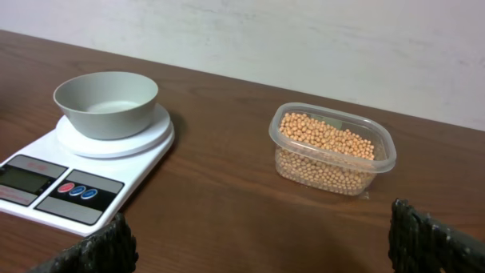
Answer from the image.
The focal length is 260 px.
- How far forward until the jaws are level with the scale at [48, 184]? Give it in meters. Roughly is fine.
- Still 0.16 m.
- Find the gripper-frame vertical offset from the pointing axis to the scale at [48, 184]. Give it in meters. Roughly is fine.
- The up/down offset of the scale at [48, 184] from the tool axis, in the tool frame, is 0.09 m down.
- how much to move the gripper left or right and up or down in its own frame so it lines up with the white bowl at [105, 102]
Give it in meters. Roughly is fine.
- Go 0.22 m to the left and 0.03 m down.
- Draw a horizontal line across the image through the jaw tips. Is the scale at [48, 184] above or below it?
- The scale at [48, 184] appears above the jaw tips in the image.
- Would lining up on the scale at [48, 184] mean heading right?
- no
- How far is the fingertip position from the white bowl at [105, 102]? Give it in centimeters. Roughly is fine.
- Estimated at 37 cm.
